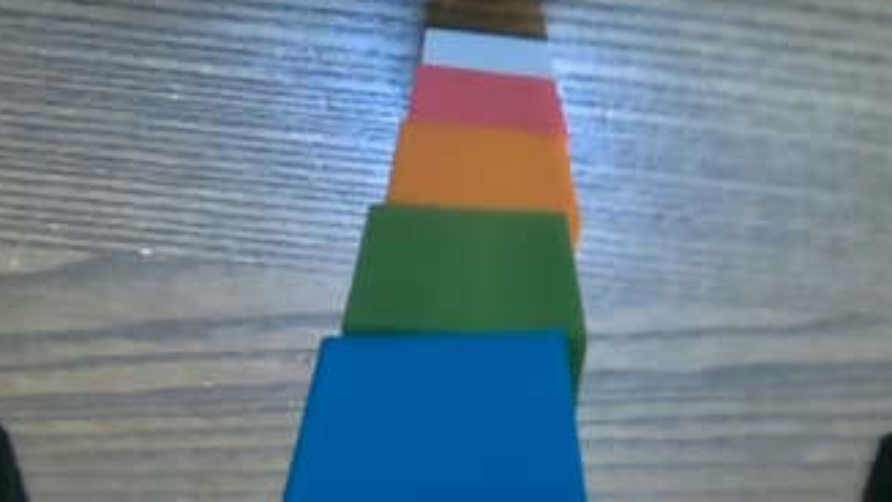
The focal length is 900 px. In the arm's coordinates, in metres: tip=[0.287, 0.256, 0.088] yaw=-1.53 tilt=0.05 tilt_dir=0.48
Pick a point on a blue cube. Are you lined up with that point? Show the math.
Blue cube: pixel (440, 492)
Where the gripper would land: (437, 471)
Offset right in the picture ≈ 0.000 m
Offset up in the picture ≈ 0.012 m (measured in the arm's xy plane; from this camera angle, the point appears below the landing spot)
Picture right, in the arm's axes = (cos(yaw), sin(yaw)) = (cos(-1.53), sin(-1.53)) = (0.041, -0.999)
Picture up, in the arm's axes = (-sin(yaw), cos(yaw)) = (0.999, 0.041)
Move = offset right · picture right + offset up · picture up = 0.000 · (0.041, -0.999) + 0.012 · (0.999, 0.041) = (0.012, 0.000) m
New position = tip + move = (0.287, 0.256) + (0.012, 0.000) = (0.299, 0.256) m
Length of the move = √(0.012² + 0.000²) = 0.012 m
Lined up (within 0.02 m)? 0.012 < 0.02, so yes
